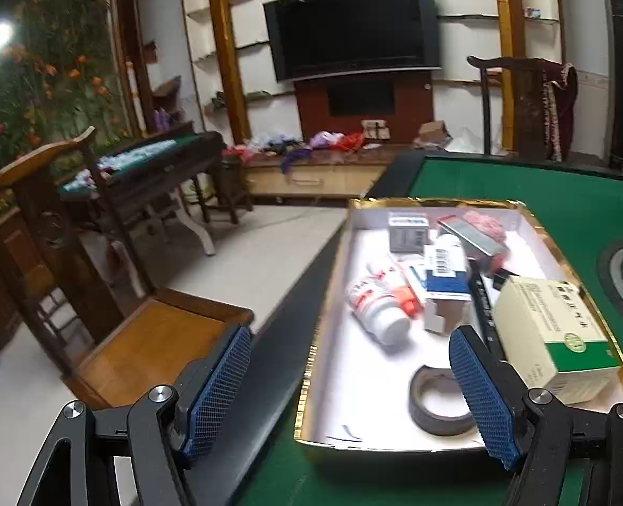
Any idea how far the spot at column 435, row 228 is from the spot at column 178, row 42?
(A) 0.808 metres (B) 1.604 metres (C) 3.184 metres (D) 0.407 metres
C

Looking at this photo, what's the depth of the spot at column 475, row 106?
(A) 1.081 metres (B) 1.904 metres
B

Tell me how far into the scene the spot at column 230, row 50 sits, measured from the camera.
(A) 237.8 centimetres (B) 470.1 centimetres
A

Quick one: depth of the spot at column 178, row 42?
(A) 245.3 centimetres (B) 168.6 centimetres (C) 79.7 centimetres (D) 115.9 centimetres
A

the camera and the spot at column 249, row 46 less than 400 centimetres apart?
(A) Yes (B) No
A

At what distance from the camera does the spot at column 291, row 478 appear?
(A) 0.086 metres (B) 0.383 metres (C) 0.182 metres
C

